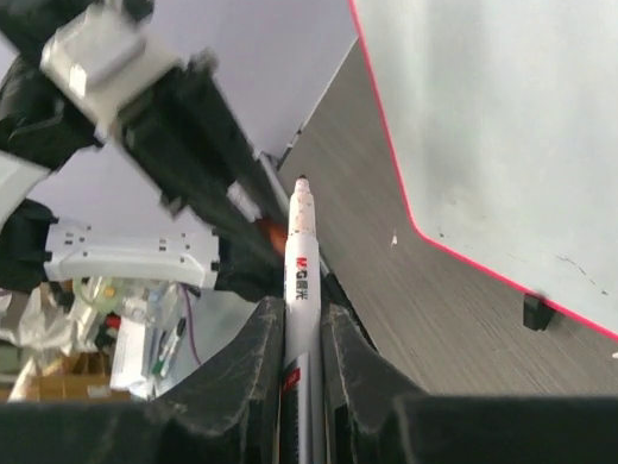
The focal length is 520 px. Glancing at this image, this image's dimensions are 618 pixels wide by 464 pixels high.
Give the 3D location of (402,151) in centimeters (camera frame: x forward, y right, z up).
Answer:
(50.0, 9.1, 7.7)

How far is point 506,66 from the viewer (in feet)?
1.068

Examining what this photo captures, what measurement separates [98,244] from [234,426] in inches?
22.97

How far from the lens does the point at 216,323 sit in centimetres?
93.3

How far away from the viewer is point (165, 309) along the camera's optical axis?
3.430ft

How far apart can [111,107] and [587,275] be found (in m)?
0.328

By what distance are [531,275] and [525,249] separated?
25mm

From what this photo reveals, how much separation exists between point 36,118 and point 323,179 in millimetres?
449

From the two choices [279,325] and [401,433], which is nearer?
[401,433]

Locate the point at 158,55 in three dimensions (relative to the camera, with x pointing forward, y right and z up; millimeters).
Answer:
(300, -87, 102)

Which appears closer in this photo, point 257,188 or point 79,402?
point 79,402

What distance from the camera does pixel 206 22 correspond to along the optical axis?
30.35 inches

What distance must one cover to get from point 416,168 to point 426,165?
0.019 meters

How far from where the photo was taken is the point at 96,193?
88.1cm

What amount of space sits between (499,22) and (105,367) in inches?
133.57

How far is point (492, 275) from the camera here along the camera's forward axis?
46.1cm

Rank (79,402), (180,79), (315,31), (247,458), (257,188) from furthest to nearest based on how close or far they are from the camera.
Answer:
1. (315,31)
2. (257,188)
3. (180,79)
4. (247,458)
5. (79,402)

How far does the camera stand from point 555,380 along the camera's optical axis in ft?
1.359

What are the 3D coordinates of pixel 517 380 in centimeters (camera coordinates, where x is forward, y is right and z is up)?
(44.1, 18.2, -12.9)

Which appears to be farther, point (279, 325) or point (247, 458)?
point (279, 325)

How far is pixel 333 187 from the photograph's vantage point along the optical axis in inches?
29.26

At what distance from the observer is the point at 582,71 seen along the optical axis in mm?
279

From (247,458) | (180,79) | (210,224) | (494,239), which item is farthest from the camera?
(494,239)
